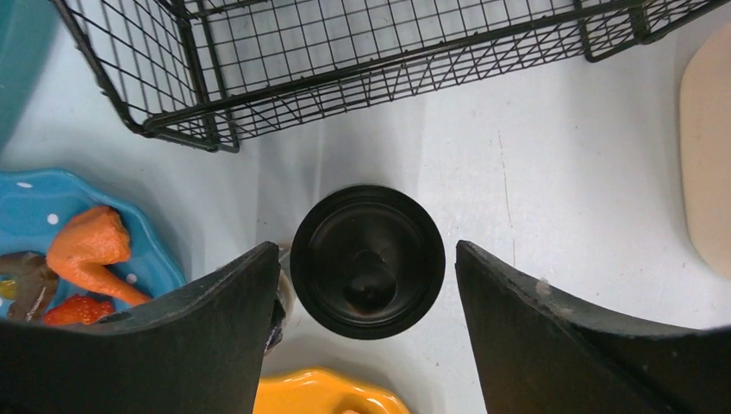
Prompt: What lateral offset do the fingertips have to make up to be aligned with the rack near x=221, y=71 in metres?
Response: 0.097 left

Prompt: How far does the arm still need to advance before the fingertips are even with the rack in metres? Digits only.
Response: 0.144

